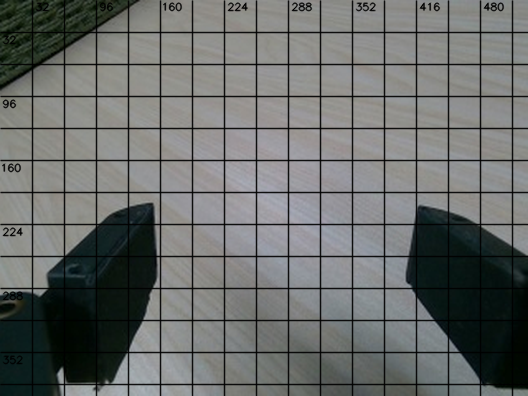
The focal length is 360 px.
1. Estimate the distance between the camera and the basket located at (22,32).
0.323 m
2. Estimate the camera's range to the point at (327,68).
0.231 m
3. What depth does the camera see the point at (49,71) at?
0.333 m
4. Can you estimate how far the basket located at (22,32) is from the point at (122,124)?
0.181 m
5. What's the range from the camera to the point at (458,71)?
0.201 m
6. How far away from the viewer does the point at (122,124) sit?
0.247 m
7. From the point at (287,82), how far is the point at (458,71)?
0.096 m
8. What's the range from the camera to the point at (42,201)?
0.216 m
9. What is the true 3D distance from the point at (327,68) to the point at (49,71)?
0.270 m
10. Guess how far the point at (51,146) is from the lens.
0.253 m
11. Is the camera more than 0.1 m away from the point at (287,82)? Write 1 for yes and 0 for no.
1
